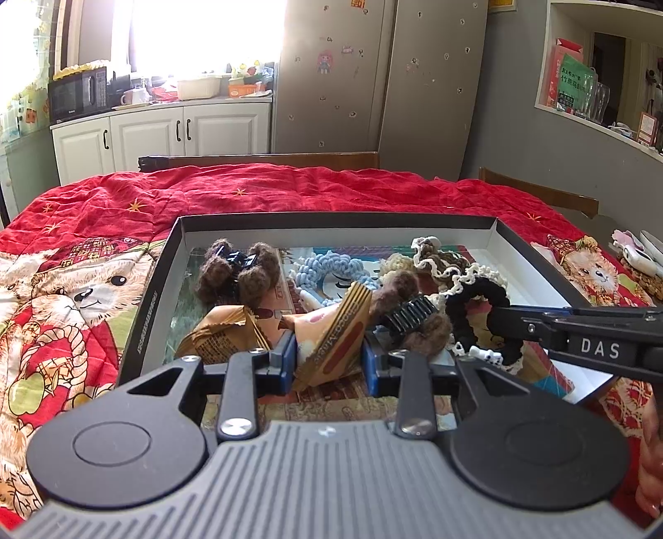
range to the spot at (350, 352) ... 5.4 inches
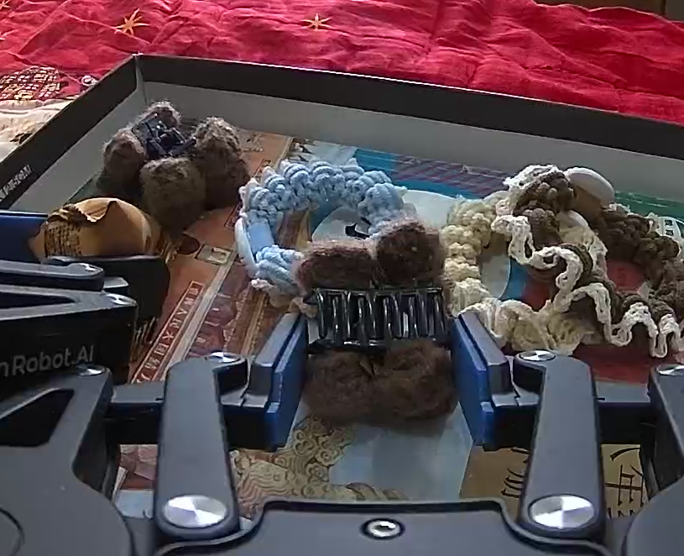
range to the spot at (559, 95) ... 12.0 inches
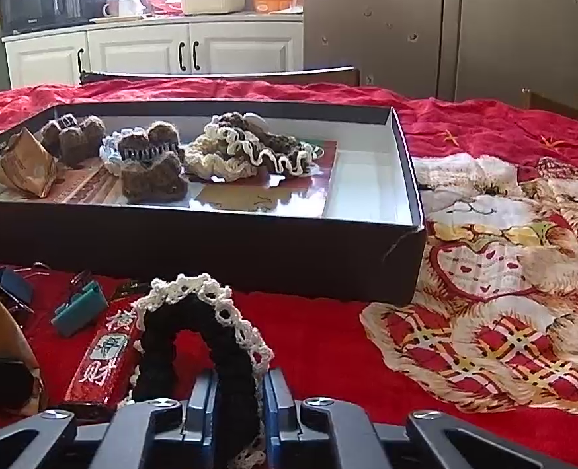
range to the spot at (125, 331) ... 7.7 inches
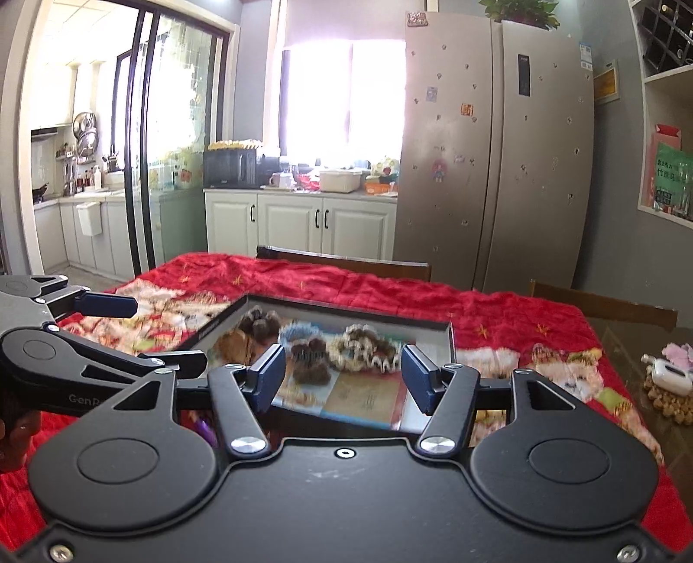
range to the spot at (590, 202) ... 47.7 inches
